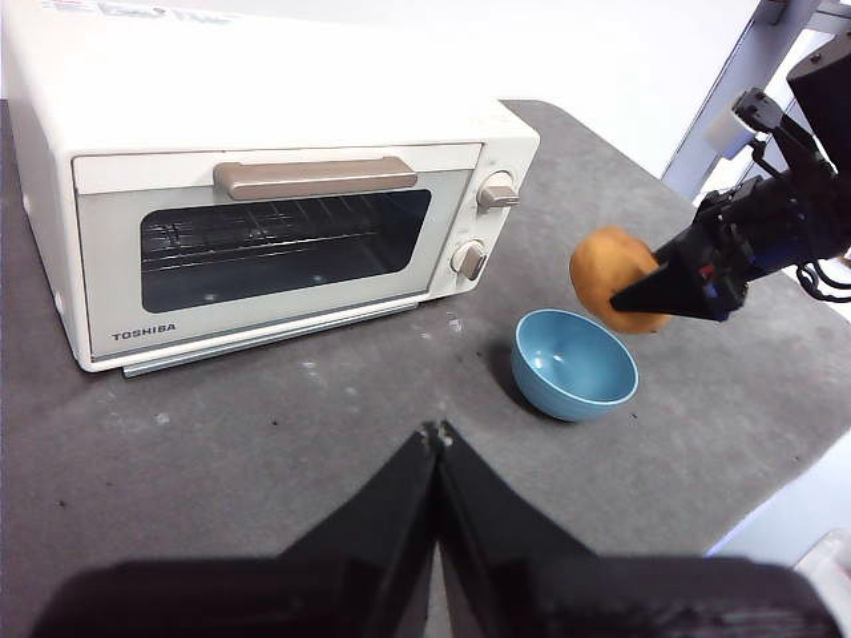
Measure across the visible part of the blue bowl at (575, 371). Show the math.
Real size ≈ 11.5 cm
Edge pixels: (514, 340), (630, 397)
Apparent size = sqrt((630 - 514)^2 + (397 - 340)^2) = 129 px
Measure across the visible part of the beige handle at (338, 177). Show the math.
Real size ≈ 13.4 cm
Edge pixels: (214, 182), (415, 175)
Apparent size = sqrt((415 - 214)^2 + (182 - 175)^2) = 201 px
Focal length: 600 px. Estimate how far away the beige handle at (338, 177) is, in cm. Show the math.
Distance from the camera = focal length * real size / apparent size = 600 * 13.4 / 201 = 40.0 cm
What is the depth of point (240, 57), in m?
0.450
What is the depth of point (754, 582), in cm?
5.3
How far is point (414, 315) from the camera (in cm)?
61.6
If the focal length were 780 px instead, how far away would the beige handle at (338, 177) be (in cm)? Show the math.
Distance from the camera = focal length * real size / apparent size = 780 * 13.4 / 201 = 52.0 cm
